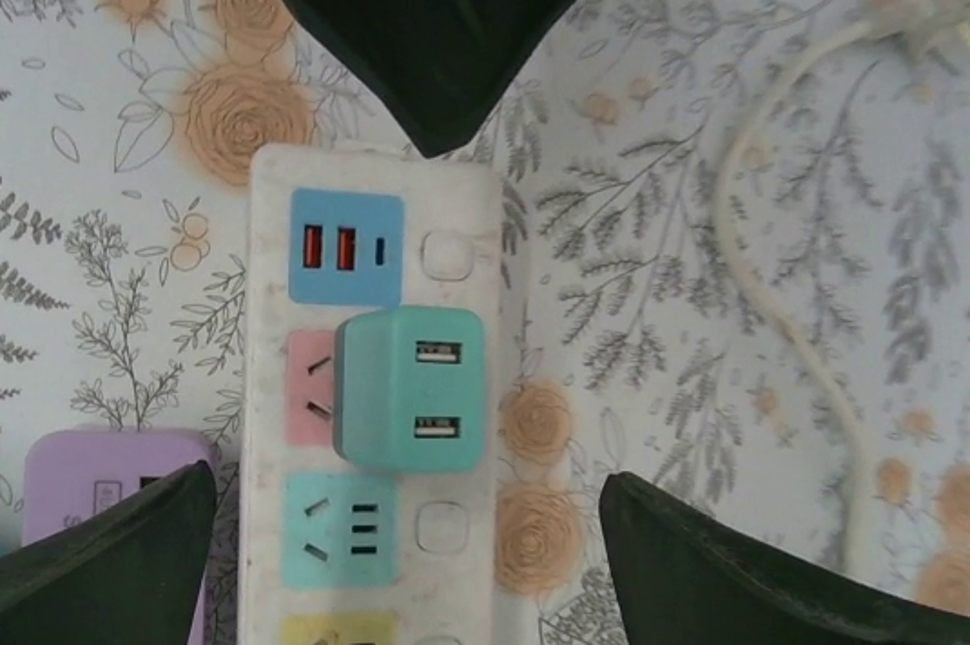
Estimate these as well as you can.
Input: For reaching the purple power strip, does the teal plug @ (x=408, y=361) go up or down in the picture?
A. down
B. up
Output: A
Input: In comparison with the purple power strip, is the teal plug positioned left or right in the photo?
A. right
B. left
Output: A
